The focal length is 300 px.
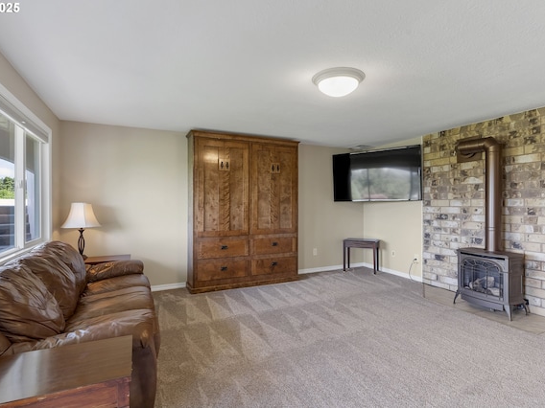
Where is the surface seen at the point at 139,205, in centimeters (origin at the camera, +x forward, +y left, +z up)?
(425, 185, -2)

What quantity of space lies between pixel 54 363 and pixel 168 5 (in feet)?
5.84

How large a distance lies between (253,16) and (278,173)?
10.1ft

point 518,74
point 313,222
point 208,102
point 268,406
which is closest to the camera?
point 268,406

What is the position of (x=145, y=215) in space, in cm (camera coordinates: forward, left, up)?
(428, 179, -15)

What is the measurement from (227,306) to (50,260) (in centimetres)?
193

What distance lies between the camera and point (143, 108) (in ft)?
11.1

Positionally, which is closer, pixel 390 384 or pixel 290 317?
pixel 390 384

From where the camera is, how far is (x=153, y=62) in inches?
90.3

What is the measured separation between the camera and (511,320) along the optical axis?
3.09 m

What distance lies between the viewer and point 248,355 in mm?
2448

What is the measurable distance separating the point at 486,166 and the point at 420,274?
1.97 m

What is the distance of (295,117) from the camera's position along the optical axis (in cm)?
366

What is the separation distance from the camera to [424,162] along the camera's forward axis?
4583mm

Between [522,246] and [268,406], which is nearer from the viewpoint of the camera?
[268,406]

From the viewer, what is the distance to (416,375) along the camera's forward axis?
2.12 meters

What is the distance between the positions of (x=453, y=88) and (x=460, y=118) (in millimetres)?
1155

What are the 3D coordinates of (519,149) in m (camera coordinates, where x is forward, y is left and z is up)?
(3.40, -2.90, 0.64)

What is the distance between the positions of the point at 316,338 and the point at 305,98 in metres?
2.33

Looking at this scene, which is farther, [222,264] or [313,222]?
[313,222]

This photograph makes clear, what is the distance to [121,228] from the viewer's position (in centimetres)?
415

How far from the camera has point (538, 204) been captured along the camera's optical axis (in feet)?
10.6

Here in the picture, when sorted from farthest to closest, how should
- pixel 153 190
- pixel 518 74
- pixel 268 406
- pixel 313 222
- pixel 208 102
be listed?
1. pixel 313 222
2. pixel 153 190
3. pixel 208 102
4. pixel 518 74
5. pixel 268 406
